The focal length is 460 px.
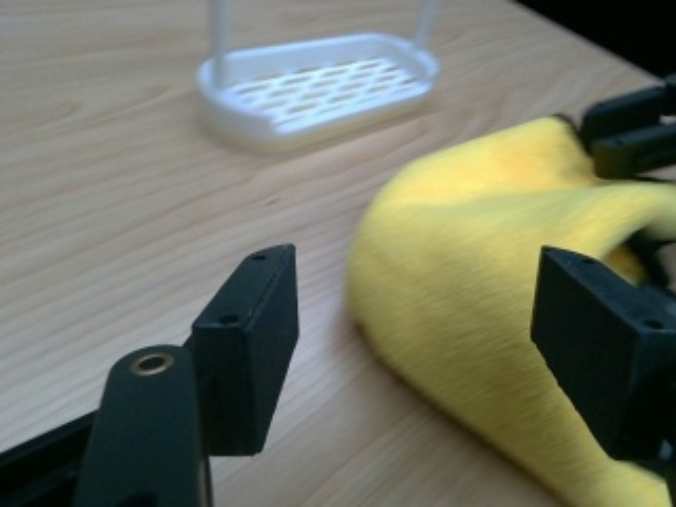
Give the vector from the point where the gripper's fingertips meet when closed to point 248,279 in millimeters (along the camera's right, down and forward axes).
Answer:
(-34, -3, -27)

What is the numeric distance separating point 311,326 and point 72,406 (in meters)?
0.084

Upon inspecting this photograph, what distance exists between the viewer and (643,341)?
64 millimetres

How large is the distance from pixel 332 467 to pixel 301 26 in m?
0.345

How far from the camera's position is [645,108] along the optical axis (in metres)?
0.231

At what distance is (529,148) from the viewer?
229mm

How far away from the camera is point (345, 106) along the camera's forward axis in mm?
276

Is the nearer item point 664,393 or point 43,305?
point 664,393

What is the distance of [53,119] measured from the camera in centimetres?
24.5

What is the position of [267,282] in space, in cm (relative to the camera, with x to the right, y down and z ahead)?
(-1.3, 0.5, 8.4)

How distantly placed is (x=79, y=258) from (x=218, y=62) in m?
0.113

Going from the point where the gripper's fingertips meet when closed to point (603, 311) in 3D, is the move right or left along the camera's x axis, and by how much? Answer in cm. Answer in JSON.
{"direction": "right", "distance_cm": 2.6}

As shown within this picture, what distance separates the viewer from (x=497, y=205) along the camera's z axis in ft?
0.567

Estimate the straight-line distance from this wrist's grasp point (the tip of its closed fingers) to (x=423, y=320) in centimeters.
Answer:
5.5

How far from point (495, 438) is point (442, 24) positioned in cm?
41.2

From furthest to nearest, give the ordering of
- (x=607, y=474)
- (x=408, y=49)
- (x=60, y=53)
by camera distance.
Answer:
1. (x=408, y=49)
2. (x=60, y=53)
3. (x=607, y=474)

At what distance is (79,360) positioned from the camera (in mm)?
163

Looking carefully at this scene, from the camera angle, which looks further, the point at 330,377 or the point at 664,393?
the point at 330,377

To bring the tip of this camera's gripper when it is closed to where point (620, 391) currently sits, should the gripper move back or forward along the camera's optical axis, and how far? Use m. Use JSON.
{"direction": "back", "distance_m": 0.044}

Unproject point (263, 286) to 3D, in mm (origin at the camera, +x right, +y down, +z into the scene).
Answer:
(-13, 6, 83)

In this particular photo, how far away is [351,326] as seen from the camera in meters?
0.191

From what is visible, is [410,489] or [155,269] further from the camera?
[155,269]

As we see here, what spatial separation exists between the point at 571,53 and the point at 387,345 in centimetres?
43.9

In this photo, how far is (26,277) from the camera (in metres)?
0.181

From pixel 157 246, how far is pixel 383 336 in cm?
10.4

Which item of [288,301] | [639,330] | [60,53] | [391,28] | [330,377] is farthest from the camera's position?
[391,28]

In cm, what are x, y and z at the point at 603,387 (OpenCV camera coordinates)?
(4.4, 2.2, 7.3)
